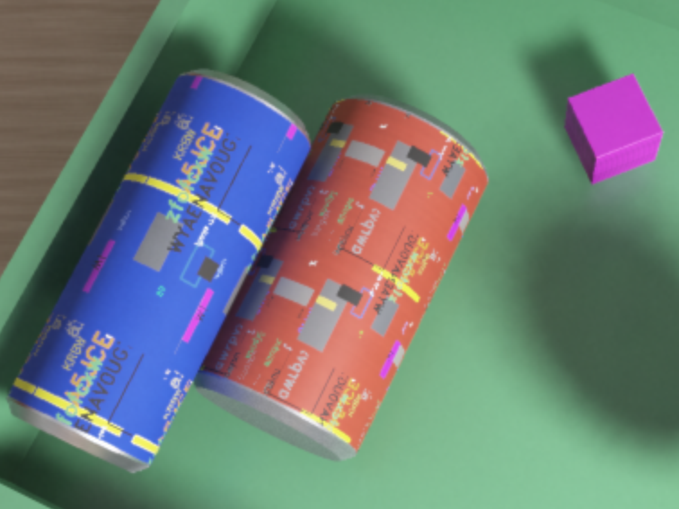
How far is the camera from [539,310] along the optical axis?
1.625 feet

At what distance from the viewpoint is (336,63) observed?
0.540 metres

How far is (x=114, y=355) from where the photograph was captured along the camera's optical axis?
0.415m

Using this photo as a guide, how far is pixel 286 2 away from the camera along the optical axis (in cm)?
55.2

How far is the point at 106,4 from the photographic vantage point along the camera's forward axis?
56.6 cm

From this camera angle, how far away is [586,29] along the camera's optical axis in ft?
1.744

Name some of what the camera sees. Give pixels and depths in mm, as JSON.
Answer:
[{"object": "block", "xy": [613, 128], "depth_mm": 487}, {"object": "can", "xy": [343, 276], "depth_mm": 440}]

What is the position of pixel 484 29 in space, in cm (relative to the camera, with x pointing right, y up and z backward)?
(6.0, 9.4, -53.7)

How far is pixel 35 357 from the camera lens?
1.393 ft

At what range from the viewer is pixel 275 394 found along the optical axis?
1.407ft
